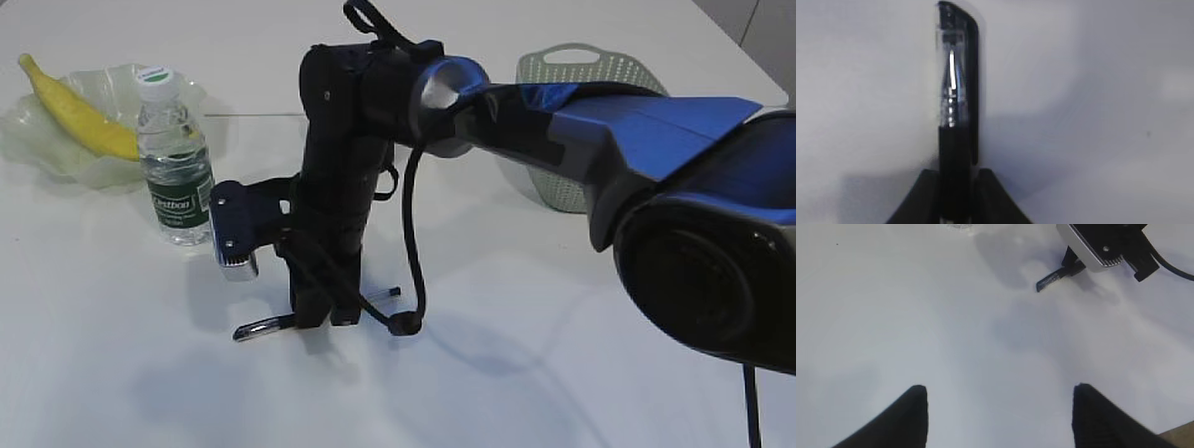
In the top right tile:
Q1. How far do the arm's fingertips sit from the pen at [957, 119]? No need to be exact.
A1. 2 centimeters.

